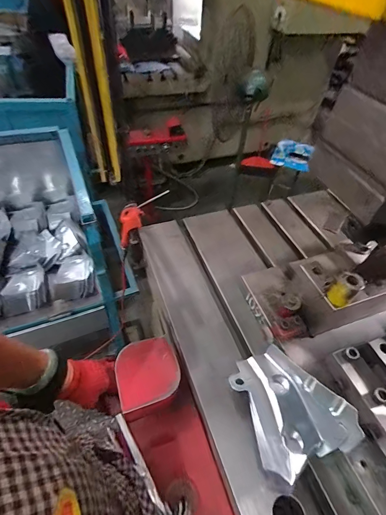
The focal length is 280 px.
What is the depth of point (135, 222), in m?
0.818
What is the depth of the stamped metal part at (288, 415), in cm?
49.7
